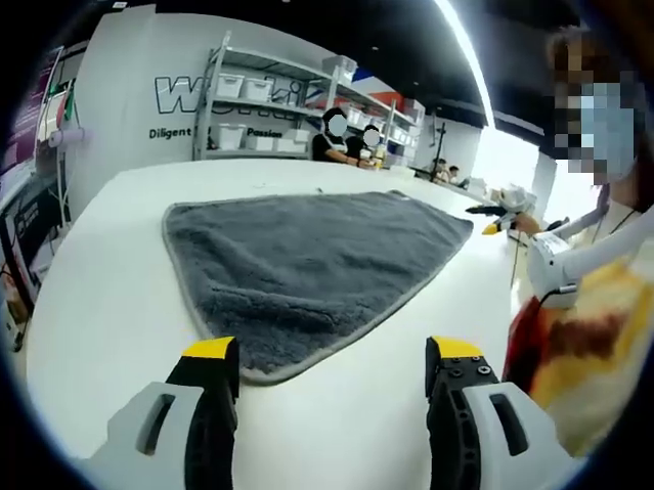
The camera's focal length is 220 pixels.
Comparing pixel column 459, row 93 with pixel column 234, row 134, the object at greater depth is pixel column 459, row 93.
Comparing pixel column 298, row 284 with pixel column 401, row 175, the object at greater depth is pixel column 401, row 175.
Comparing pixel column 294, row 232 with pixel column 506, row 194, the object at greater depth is pixel column 506, row 194.
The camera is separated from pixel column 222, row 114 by 2.1 m.
